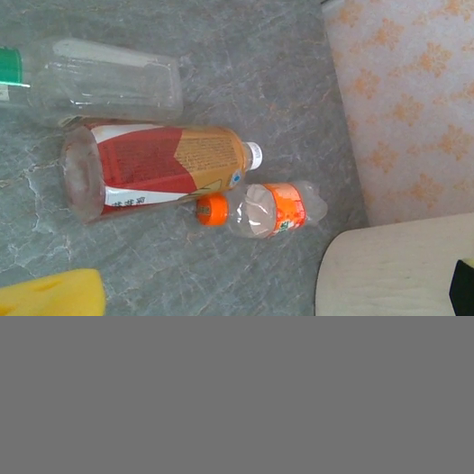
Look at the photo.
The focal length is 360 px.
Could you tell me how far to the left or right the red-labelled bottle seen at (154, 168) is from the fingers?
left: 8.9 centimetres

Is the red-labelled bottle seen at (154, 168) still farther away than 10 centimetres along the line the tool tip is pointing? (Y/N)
Y

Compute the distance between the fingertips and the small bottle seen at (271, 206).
around 27.3 centimetres

